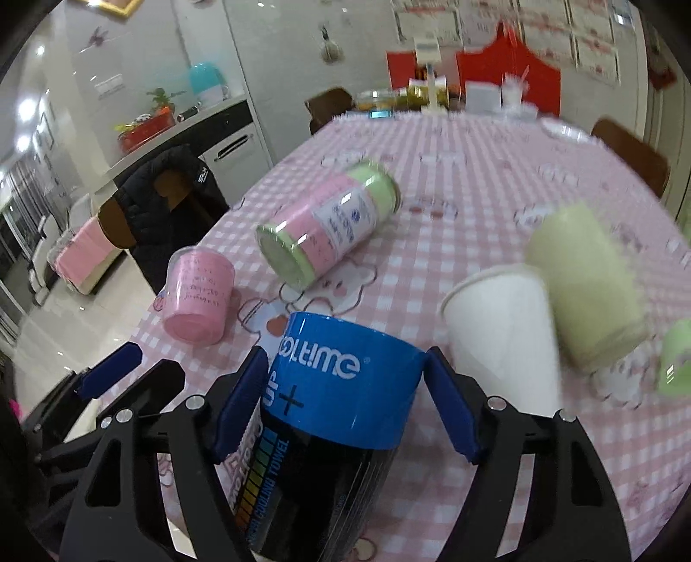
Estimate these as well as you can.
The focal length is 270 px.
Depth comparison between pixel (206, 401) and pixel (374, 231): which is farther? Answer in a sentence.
Pixel (374, 231) is more distant.
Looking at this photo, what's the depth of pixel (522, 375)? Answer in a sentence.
Its depth is about 9.5 cm.
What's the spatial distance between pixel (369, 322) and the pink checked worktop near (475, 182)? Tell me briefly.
25.7 cm or so.
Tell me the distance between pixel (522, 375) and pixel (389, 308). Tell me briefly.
Somewhere around 12.1 cm.
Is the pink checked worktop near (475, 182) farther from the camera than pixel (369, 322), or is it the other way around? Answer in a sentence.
The pink checked worktop near (475, 182), it's more distant.
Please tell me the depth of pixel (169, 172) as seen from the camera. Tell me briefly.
Depth: 73.0 cm.
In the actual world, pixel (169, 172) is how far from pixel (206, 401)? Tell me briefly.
Roughly 96.6 cm.
